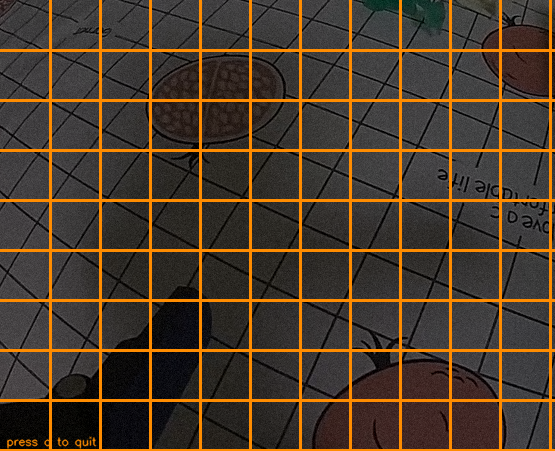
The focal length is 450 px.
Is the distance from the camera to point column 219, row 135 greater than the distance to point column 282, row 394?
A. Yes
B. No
A
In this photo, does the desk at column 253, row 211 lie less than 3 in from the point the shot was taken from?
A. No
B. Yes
A
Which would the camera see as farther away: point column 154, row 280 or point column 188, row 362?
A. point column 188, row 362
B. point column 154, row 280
B
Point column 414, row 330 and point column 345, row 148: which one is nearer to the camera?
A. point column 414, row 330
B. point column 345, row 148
A
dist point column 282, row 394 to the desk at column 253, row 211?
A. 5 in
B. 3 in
B
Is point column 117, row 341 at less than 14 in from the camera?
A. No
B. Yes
B
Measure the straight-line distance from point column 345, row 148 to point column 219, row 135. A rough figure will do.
2 in.
